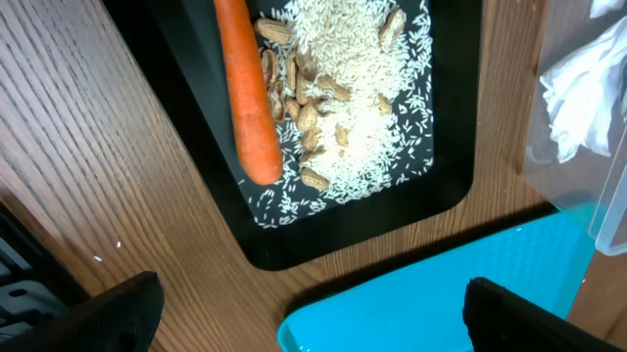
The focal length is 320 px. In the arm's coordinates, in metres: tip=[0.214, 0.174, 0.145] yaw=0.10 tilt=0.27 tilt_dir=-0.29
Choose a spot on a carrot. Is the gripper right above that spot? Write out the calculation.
Carrot: at (258, 146)
Where the gripper would land: (264, 126)
Gap right in the picture ≈ -0.005 m
Gap up in the picture ≈ -0.013 m
Picture right, in the arm's axes = (cos(yaw), sin(yaw)) = (cos(0.10), sin(0.10)) = (0.995, 0.100)
Picture up, in the arm's axes = (-sin(yaw), cos(yaw)) = (-0.100, 0.995)
Move = gap right × picture right + gap up × picture up = -0.005 × (0.995, 0.100) + (-0.013) × (-0.100, 0.995) = (-0.004, -0.013) m
Goal = tip + move = (0.214, 0.174) + (-0.004, -0.013) = (0.210, 0.161) m
Distance to move = √((-0.004)² + (-0.013)²) = 0.014 m
Lined up (within 0.02 m)? 0.014 < 0.02, so yes
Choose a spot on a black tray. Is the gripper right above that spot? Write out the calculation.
Black tray: at (281, 247)
Where the gripper would land: (264, 126)
Gap right in the picture ≈ 0.008 m
Gap up in the picture ≈ -0.114 m
Picture right, in the arm's axes = (cos(yaw), sin(yaw)) = (cos(0.10), sin(0.10)) = (0.995, 0.100)
Picture up, in the arm's axes = (-sin(yaw), cos(yaw)) = (-0.100, 0.995)
Move = gap right × picture right + gap up × picture up = 0.008 × (0.995, 0.100) + (-0.114) × (-0.100, 0.995) = (0.019, -0.113) m
Goal = tip + move = (0.214, 0.174) + (0.019, -0.113) = (0.233, 0.061) m
Distance to move = √(0.019² + (-0.113)²) = 0.115 m
Lined up (within 0.02 m)? 0.115 ≥ 0.02, so no
